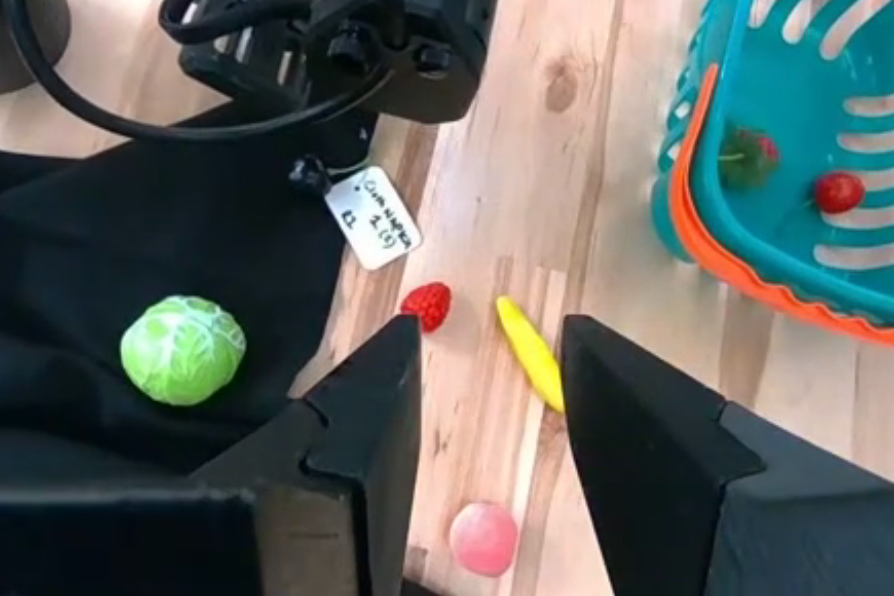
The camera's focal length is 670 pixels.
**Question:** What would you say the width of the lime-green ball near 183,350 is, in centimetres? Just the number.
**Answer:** 4.9

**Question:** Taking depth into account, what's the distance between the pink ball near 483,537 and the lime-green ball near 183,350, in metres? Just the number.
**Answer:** 0.164

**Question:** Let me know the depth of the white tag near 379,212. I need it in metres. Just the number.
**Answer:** 0.361

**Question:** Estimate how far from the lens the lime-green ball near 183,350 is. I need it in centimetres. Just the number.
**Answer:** 29.0

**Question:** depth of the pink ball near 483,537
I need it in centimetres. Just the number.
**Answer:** 31.5

